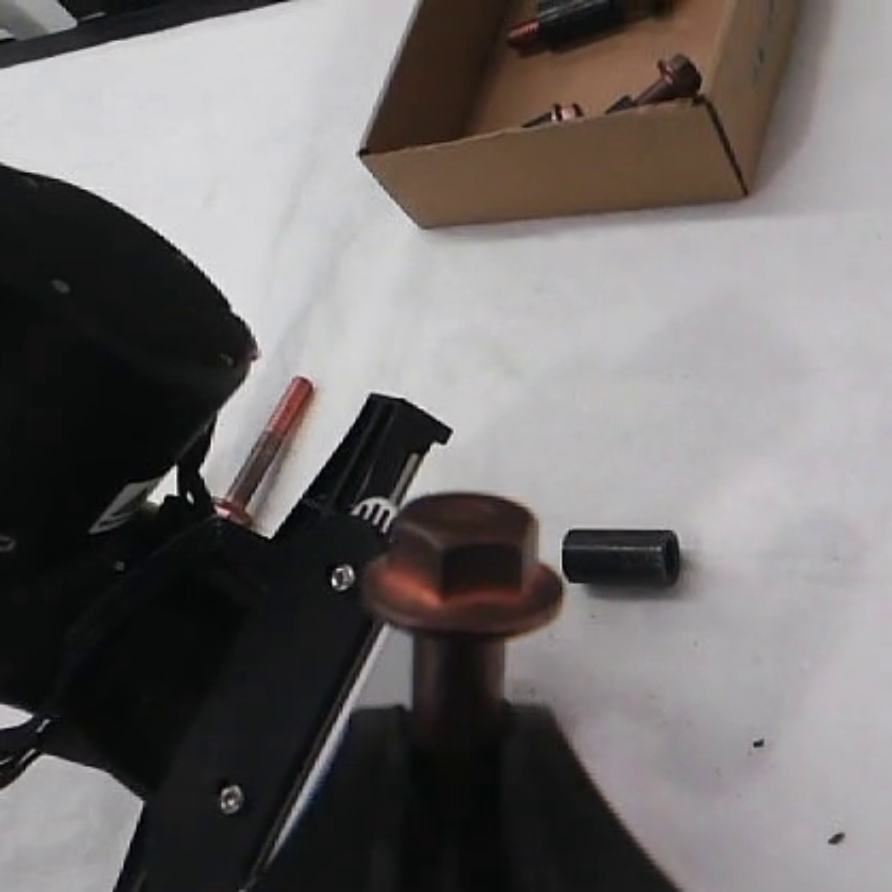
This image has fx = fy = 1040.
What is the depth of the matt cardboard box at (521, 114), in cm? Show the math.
Real size ≈ 15.0 cm
Edge pixels: (373, 114), (769, 114)
Apparent size = 769 − 373 = 396 px
Distance = focal length × real size ÷ apparent size = 1040 × 15.0 ÷ 396 = 39.4 cm
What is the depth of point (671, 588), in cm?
31.9
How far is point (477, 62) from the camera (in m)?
0.460
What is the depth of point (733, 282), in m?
0.357
